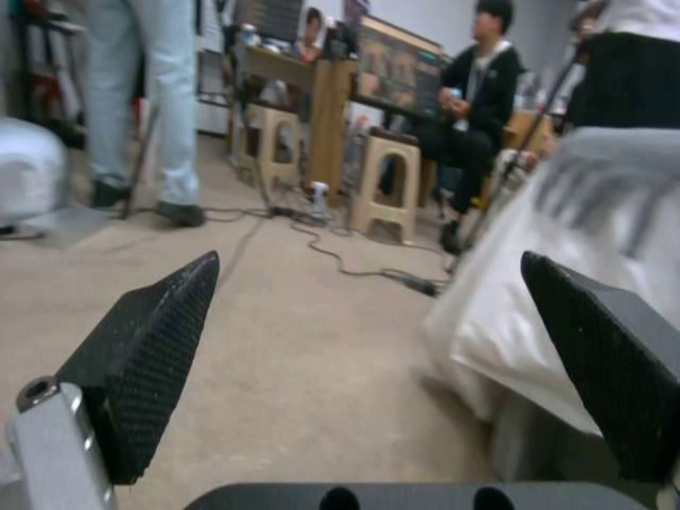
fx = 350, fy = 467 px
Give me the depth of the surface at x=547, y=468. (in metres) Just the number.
0.70
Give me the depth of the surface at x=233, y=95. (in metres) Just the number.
2.35
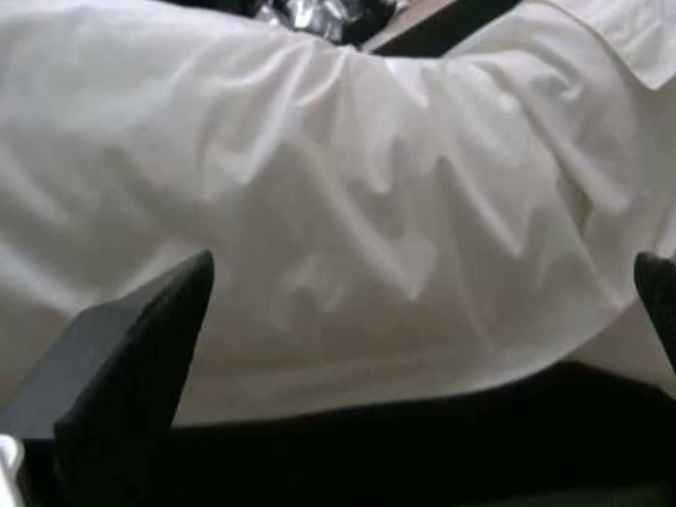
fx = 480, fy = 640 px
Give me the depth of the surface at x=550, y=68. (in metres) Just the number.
0.39
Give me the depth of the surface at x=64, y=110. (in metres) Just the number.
0.36
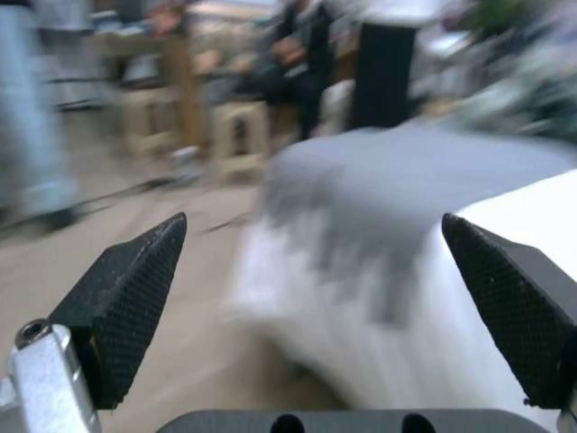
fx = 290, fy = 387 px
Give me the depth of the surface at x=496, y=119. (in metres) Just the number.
0.78
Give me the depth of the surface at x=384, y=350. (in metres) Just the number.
0.36
